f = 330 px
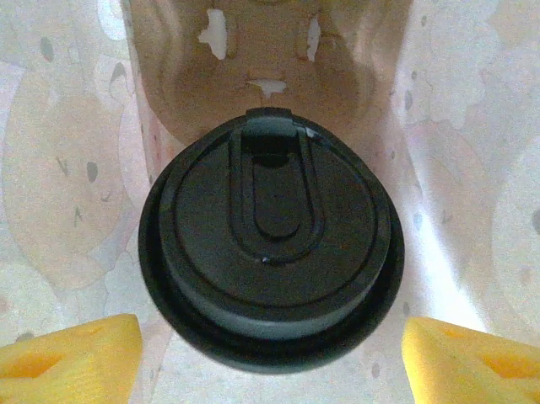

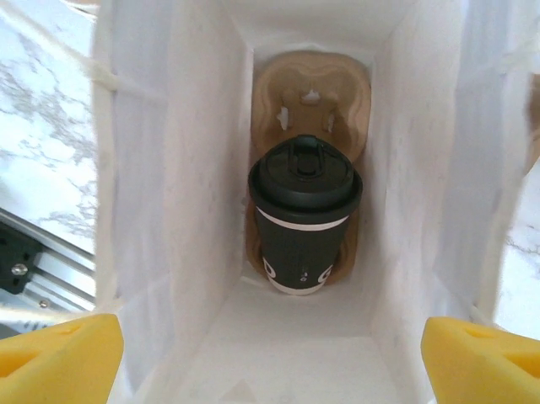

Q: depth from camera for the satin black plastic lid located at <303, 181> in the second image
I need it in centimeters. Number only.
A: 23.7
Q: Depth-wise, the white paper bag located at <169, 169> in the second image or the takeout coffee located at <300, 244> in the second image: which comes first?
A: white paper bag
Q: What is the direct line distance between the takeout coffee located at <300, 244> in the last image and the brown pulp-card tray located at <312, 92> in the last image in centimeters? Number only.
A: 15.6
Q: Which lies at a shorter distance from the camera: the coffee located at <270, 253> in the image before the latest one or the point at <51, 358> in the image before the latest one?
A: point at <51, 358> in the image before the latest one
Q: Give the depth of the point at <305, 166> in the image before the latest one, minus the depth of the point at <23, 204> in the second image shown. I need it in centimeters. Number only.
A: -27.8
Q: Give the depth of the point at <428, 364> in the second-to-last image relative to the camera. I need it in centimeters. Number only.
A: 7.9
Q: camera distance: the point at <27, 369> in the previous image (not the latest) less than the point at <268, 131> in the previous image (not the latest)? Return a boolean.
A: True
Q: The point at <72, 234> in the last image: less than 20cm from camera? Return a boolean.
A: False
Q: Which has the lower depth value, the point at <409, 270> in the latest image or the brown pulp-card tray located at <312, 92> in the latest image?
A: point at <409, 270> in the latest image
